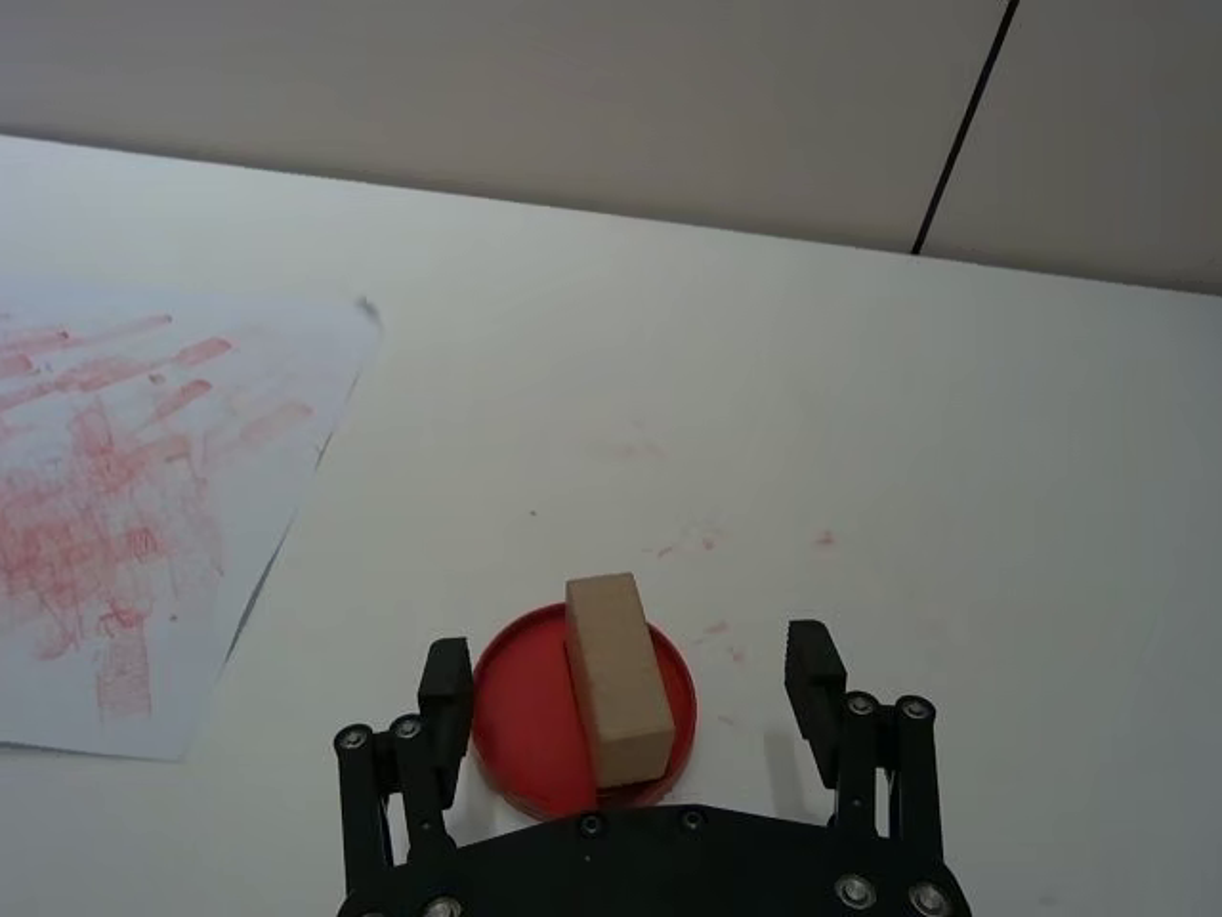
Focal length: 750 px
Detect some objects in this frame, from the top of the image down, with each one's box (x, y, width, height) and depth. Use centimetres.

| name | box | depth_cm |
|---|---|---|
| white paper sheet | [0, 279, 378, 479] | 27.4 |
| brown wooden block | [567, 573, 107, 216] | 18.1 |
| red round lid | [474, 604, 223, 214] | 19.9 |

